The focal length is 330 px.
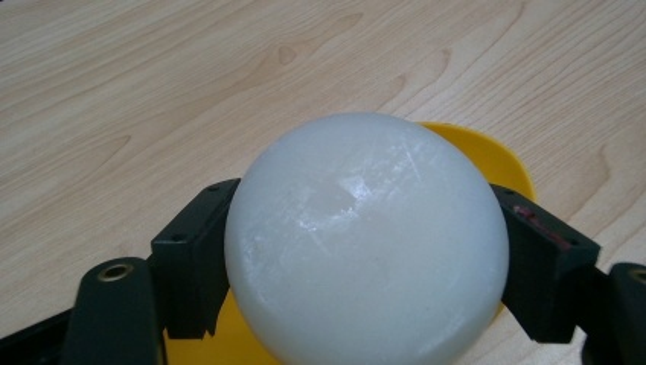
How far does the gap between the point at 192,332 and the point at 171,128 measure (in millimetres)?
148

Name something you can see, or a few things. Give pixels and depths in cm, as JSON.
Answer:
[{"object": "yellow dish", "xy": [489, 157], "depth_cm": 11.2}, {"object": "white ball", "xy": [366, 245], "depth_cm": 6.7}]

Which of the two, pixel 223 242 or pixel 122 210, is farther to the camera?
pixel 122 210

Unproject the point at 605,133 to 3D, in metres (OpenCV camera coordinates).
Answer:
(0.146, -0.026, 0.170)

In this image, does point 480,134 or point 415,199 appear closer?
point 415,199

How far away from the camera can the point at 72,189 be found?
17.8cm

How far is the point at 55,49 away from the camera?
222 mm

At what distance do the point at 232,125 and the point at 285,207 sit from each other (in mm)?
129

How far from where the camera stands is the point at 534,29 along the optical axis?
0.201 metres

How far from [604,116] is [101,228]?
0.269m

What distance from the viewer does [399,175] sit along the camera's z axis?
73 mm

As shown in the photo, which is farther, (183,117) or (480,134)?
(183,117)

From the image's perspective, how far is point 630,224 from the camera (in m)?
0.151

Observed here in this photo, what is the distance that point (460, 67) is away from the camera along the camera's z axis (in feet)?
0.633

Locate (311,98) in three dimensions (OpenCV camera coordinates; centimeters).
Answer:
(-0.7, -4.9, 19.2)

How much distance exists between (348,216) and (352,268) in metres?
0.011

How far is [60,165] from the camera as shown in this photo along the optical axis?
7.28 inches

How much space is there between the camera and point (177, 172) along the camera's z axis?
178 millimetres
